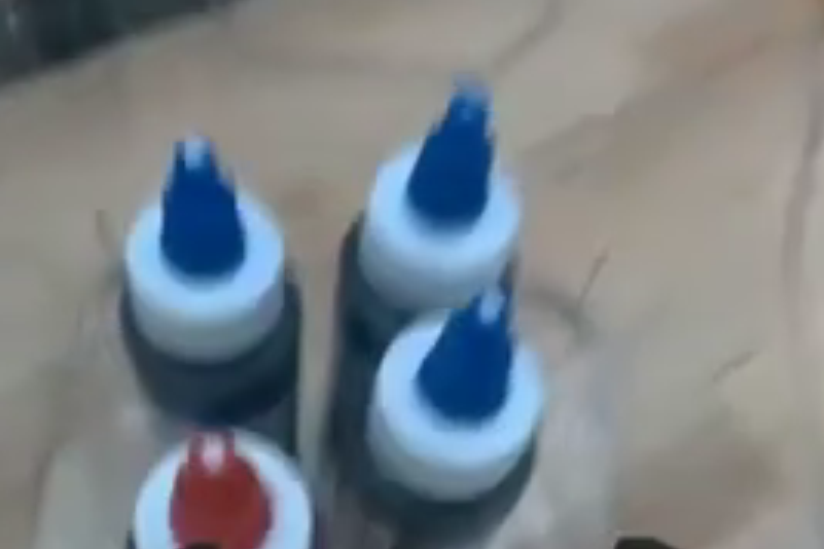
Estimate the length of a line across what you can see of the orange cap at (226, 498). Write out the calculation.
True size ≈ 1.4 cm
Endpoints: (171, 498), (266, 498)
Apparent size = 266 − 171 = 95 px
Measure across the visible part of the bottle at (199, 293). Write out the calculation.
True size ≈ 3.2 cm
Endpoints: (121, 289), (297, 298)
Apparent size = √((297 − 121)² + (298 − 289)²) = 176 px
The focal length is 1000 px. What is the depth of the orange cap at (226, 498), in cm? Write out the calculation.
Depth = focal length × true size ÷ apparent size = 1000 × 1.4 ÷ 95 = 14.7 cm
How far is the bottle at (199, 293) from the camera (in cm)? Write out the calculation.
Depth = focal length × true size ÷ apparent size = 1000 × 3.2 ÷ 176 = 18.2 cm
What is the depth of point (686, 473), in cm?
26.8
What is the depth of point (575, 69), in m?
0.327
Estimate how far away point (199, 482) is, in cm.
14.6
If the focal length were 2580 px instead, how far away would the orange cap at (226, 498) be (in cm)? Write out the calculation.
Depth = focal length × true size ÷ apparent size = 2580 × 1.4 ÷ 95 = 38.0 cm
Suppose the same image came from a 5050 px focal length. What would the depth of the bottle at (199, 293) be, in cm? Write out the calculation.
Depth = focal length × true size ÷ apparent size = 5050 × 3.2 ÷ 176 = 91.8 cm
